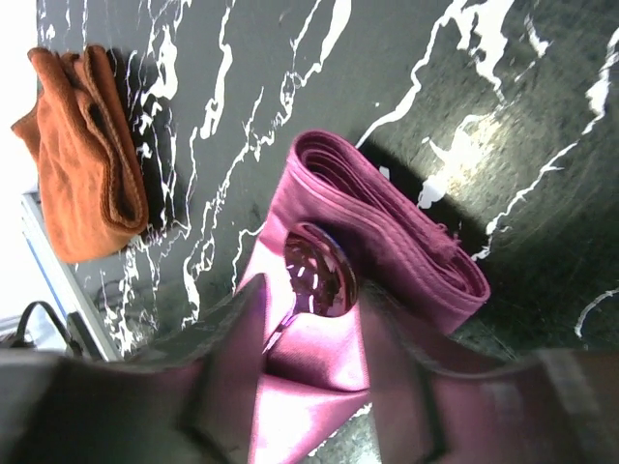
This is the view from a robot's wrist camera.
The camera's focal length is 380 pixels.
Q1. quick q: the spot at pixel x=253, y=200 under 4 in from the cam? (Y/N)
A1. N

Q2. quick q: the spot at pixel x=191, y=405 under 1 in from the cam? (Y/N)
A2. N

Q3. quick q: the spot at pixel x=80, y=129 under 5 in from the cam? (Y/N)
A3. N

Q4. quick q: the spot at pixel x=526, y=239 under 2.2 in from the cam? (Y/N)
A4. N

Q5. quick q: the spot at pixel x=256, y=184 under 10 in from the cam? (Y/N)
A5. Y

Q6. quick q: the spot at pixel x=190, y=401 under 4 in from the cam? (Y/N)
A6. Y

